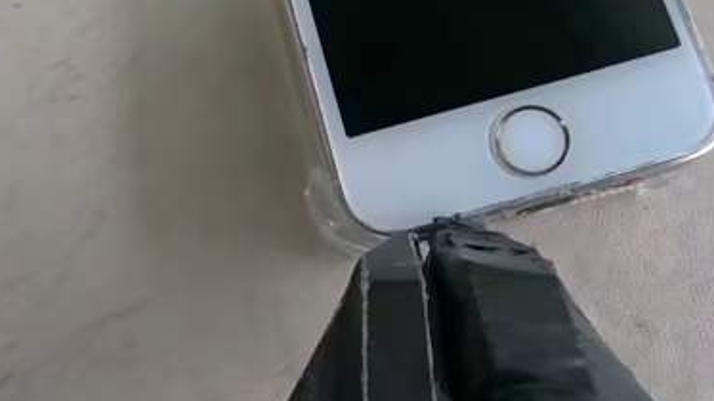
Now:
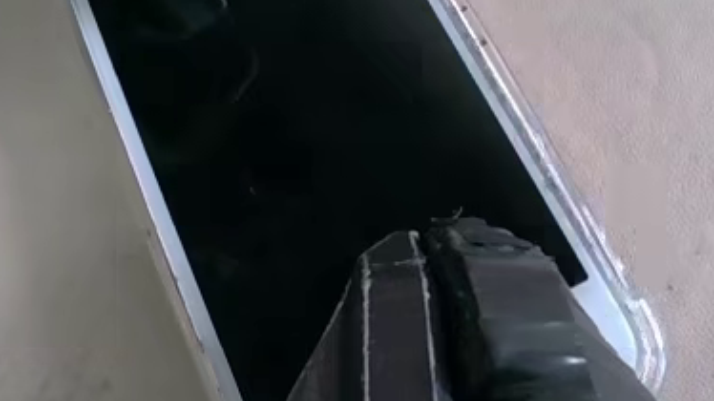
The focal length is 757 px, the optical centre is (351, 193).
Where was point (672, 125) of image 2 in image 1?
out of view
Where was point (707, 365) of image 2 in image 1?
out of view
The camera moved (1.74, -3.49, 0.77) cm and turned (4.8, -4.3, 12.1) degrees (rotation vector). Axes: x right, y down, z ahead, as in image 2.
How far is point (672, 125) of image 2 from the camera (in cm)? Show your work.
Same point in image 1: out of view, so can't triangulate
Depth by eye ≈ 11.1 cm
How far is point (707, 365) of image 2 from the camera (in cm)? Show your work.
Same point in image 1: out of view, so can't triangulate
Depth by eye ≈ 10.2 cm
